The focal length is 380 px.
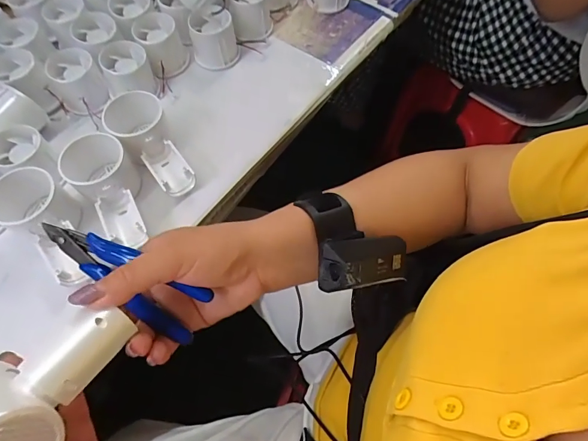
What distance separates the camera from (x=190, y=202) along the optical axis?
39.9 cm

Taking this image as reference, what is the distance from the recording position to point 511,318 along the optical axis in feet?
0.68

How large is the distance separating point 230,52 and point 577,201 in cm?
39.5

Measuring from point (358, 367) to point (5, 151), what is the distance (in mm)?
411

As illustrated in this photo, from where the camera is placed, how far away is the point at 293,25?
51.4 centimetres

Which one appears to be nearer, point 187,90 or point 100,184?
point 100,184

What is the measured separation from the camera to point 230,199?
414 mm

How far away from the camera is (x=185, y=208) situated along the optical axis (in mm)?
396

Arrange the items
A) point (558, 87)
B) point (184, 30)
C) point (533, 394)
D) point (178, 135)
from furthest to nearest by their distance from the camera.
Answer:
point (558, 87) > point (184, 30) > point (178, 135) > point (533, 394)

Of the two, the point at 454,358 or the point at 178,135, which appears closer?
the point at 454,358

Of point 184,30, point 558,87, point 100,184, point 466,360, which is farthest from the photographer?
point 558,87

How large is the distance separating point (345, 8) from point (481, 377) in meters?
0.49

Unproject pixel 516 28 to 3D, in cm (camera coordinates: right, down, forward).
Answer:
(39.7, -34.3, 68.3)

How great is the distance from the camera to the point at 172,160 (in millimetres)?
406

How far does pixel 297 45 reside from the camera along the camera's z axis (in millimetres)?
503

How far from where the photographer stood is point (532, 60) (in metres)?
0.69

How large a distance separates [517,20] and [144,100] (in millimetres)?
666

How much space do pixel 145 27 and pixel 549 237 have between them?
47.6 centimetres

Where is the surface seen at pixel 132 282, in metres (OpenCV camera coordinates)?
(-0.094, 0.036, 0.222)

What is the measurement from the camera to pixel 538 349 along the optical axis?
188 millimetres

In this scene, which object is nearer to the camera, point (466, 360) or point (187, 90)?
point (466, 360)

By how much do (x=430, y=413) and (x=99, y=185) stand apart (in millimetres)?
329

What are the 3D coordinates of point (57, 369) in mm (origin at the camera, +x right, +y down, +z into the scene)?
(-126, 80, 205)
